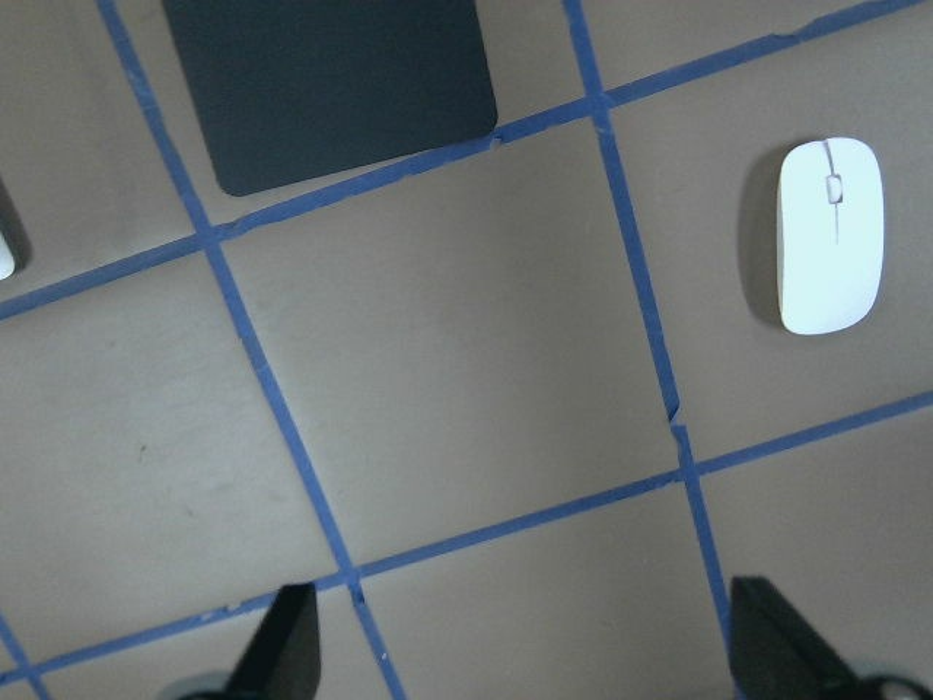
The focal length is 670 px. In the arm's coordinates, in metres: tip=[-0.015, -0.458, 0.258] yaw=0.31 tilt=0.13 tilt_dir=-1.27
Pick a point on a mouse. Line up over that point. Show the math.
Mouse: at (831, 197)
Spot straight below the gripper: (490, 348)
Offset right in the image ≈ 0.191 m
Offset up in the image ≈ 0.090 m
Image right, in the arm's axes = (cos(yaw), sin(yaw)) = (cos(0.31), sin(0.31)) = (0.952, 0.305)
Image up, in the arm's axes = (-sin(yaw), cos(yaw)) = (-0.305, 0.952)
Move = offset right × image right + offset up × image up = 0.191 × (0.952, 0.305) + 0.090 × (-0.305, 0.952) = (0.154, 0.144) m
Target = tip + move = (-0.015, -0.458) + (0.154, 0.144) = (0.139, -0.314) m
Length of the move = √(0.154² + 0.144²) = 0.211 m
Lined up already (within 0.02 m)? 0.211 ≥ 0.02, so no
